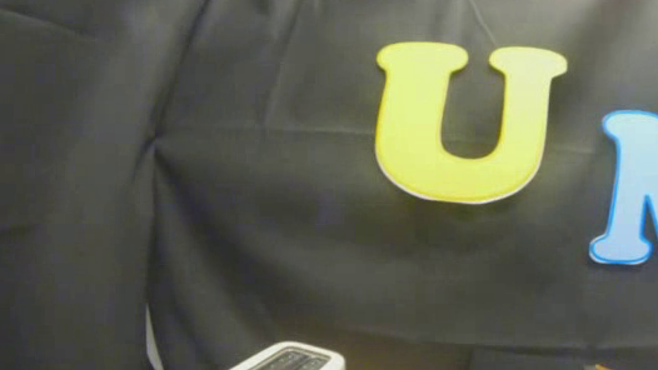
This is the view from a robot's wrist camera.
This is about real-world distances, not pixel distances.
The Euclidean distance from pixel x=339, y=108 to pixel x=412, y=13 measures 27.8 cm.
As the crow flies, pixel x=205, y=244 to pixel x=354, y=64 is 52.6 cm.
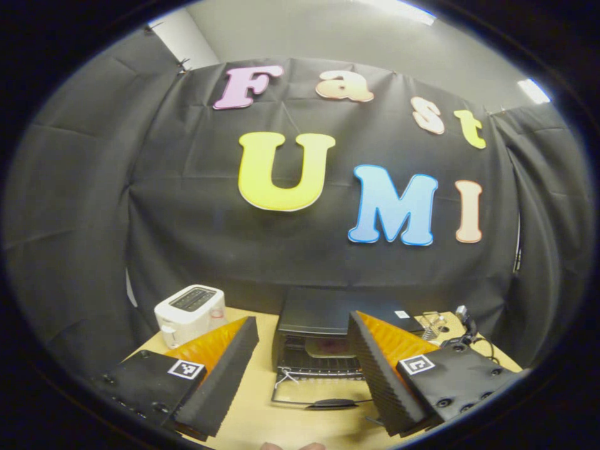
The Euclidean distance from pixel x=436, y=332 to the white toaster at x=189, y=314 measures 78.2 cm.
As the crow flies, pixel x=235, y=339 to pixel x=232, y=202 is 64.7 cm.
